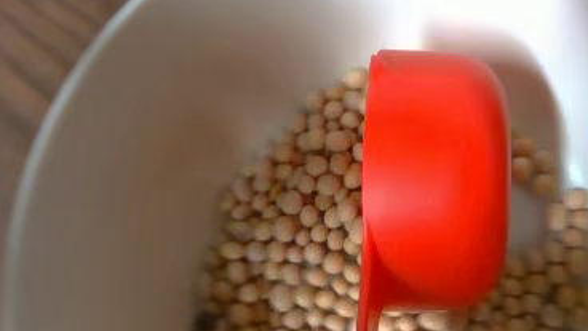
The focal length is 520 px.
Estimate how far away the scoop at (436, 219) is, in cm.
10.5
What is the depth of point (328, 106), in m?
0.164
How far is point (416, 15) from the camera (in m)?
0.142
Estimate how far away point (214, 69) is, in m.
0.137
